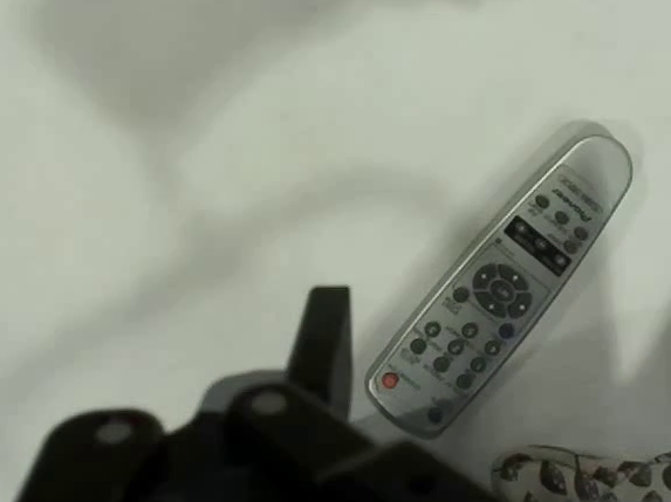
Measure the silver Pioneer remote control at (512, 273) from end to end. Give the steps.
Actual size ≈ 16.9 cm
Edge pixels: (388, 422), (621, 144)
Size in the image = √((621 − 388)² + (422 − 144)²) = 363 px
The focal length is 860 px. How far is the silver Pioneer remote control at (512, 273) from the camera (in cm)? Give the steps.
Distance = focal length × actual size / size in the image = 860 × 16.9 / 363 = 40.0 cm
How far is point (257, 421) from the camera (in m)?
0.110
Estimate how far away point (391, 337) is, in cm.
41.3
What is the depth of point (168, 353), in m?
0.400
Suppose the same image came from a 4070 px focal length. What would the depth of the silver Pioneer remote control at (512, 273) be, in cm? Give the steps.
Distance = focal length × actual size / size in the image = 4070 × 16.9 / 363 = 189.5 cm
